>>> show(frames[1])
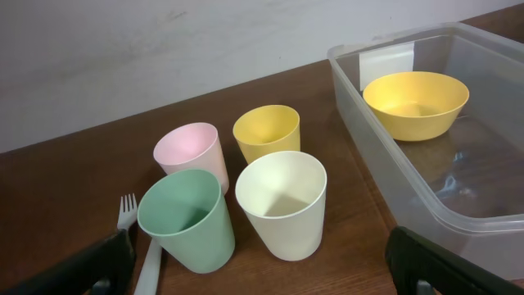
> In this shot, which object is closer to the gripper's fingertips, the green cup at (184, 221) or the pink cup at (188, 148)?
green cup
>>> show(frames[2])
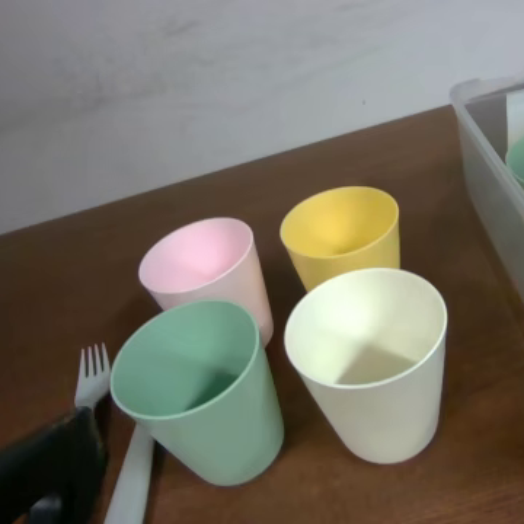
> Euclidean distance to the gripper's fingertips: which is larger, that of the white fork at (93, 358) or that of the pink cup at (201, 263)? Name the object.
white fork
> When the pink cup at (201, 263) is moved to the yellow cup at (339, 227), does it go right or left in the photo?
right
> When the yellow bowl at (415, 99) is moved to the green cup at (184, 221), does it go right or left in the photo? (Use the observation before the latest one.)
left
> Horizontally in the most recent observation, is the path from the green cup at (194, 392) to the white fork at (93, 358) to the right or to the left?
left
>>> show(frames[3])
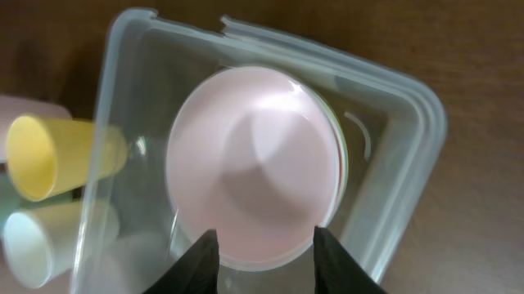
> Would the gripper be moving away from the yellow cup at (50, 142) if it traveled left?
nope
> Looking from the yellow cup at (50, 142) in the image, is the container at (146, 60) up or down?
up
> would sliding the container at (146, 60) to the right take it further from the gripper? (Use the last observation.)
nope
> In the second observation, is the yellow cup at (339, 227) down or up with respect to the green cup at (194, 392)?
up
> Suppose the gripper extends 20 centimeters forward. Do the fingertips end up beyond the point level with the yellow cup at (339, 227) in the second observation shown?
nope
